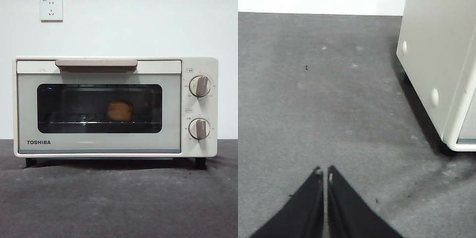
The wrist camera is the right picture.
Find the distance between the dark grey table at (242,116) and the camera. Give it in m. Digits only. 0.337
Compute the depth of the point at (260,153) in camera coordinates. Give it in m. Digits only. 0.292
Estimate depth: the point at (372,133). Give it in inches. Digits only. 13.2
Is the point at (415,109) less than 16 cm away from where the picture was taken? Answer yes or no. no
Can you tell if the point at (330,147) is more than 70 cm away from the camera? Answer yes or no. no
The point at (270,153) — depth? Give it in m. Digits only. 0.294
